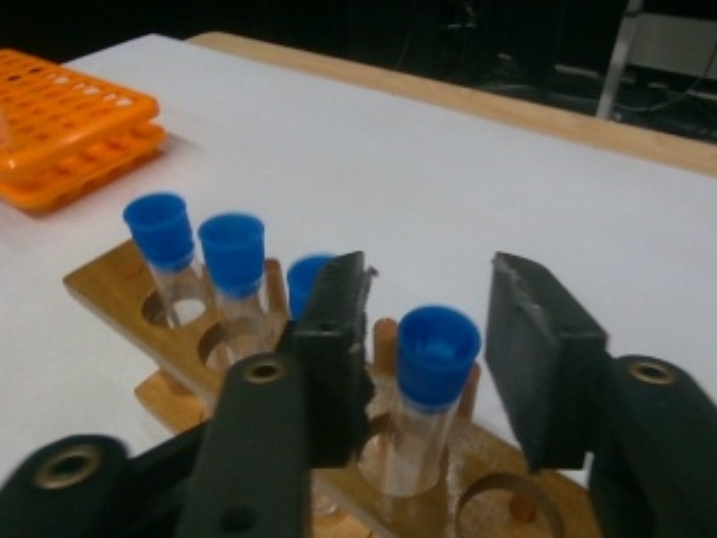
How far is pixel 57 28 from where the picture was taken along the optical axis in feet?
3.788

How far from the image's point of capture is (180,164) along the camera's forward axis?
40.5 cm

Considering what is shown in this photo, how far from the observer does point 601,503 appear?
0.068 metres

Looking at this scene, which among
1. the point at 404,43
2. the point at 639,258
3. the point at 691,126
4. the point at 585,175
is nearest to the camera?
the point at 639,258

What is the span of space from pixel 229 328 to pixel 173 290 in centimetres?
2.1

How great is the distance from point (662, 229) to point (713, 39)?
1.450m

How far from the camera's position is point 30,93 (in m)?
0.413

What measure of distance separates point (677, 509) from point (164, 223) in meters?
0.124

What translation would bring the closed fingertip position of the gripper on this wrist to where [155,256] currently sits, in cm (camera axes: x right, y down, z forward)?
(-7.0, -1.0, 2.6)

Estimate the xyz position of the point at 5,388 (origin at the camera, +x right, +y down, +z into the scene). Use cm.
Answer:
(-17.6, 6.0, 25.0)

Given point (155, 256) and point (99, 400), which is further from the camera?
point (99, 400)

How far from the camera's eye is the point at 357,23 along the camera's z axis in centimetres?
153.2

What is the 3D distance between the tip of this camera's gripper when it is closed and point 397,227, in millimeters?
219

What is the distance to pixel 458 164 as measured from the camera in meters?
0.382

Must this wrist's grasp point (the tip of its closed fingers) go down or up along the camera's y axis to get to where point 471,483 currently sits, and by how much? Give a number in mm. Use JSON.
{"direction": "down", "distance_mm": 45}

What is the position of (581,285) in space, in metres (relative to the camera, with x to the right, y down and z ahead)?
(0.130, 0.010, 0.277)

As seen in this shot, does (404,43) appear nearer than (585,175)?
No

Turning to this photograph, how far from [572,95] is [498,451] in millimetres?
2098

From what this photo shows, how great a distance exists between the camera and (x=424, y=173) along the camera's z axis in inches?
14.80

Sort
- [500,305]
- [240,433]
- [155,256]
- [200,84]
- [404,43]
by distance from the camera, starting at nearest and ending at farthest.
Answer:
1. [240,433]
2. [500,305]
3. [155,256]
4. [200,84]
5. [404,43]

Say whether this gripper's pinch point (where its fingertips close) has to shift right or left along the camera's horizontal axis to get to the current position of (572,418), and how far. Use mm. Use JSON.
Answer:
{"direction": "right", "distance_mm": 18}

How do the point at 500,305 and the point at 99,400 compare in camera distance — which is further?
the point at 99,400

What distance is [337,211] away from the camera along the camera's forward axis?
1.135 ft

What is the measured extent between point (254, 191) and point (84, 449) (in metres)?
0.324

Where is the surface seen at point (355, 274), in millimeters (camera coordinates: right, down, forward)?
(-1, 1, 91)

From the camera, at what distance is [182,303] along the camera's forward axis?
152mm

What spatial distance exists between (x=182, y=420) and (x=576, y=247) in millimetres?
245
